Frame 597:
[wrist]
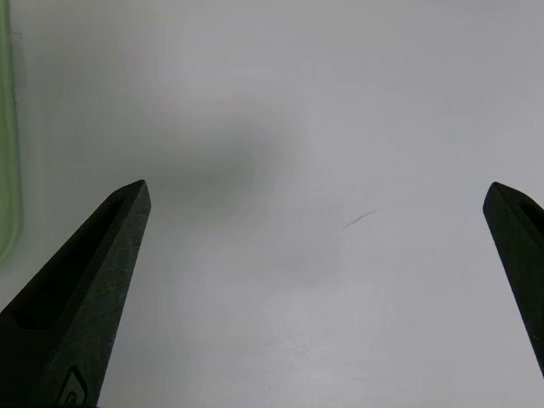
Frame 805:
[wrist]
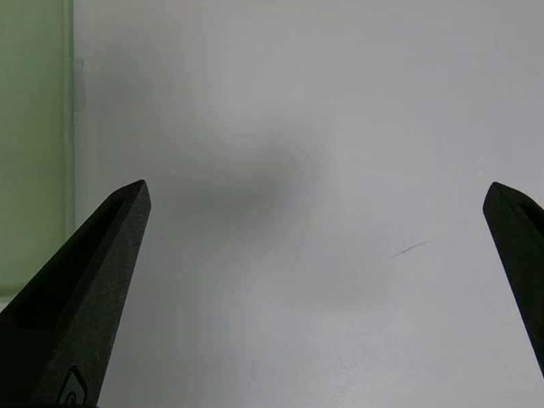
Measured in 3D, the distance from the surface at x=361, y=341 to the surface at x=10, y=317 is 224 mm.
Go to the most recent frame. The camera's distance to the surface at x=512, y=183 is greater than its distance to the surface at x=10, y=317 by 204 mm.
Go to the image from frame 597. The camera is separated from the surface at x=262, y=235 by 272 mm.
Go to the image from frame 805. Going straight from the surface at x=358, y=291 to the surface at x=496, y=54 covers 178 mm.
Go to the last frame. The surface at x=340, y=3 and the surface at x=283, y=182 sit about 120 mm from each other.
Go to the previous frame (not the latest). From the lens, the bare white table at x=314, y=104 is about 280 mm away.
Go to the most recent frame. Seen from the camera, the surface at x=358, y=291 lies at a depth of 266 mm.
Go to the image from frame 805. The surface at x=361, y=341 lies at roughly 264 mm from the camera.
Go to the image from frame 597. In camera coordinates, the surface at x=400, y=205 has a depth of 285 mm.
